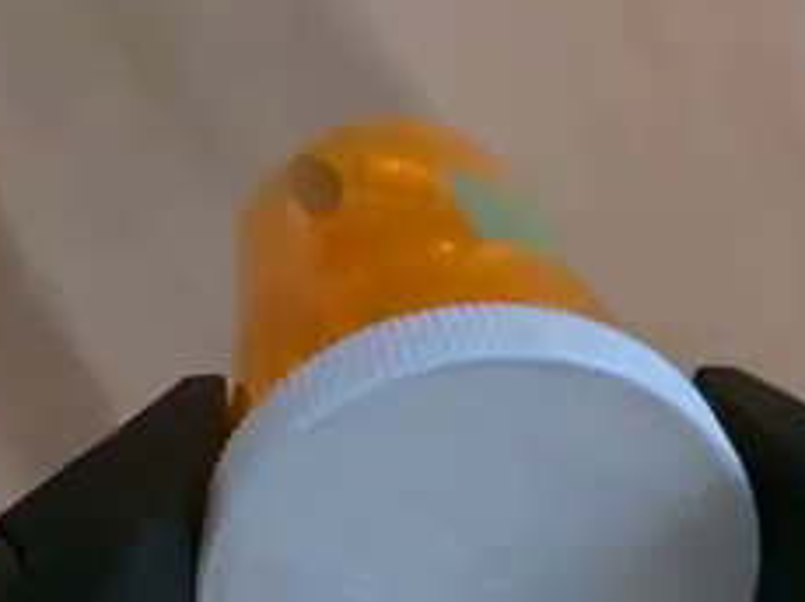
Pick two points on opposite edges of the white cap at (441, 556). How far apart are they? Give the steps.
True size ≈ 4.2 cm
Opposite edges: (204, 556), (754, 556)
Size in the image = 754 - 204 = 550 px
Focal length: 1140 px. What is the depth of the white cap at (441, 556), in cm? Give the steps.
Distance from the camera = focal length * true size / size in the image = 1140 * 4.2 / 550 = 8.7 cm
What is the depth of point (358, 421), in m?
0.081
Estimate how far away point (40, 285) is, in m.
0.359
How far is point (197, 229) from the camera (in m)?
0.356
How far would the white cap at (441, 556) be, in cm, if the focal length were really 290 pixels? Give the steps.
Distance from the camera = focal length * true size / size in the image = 290 * 4.2 / 550 = 2.2 cm
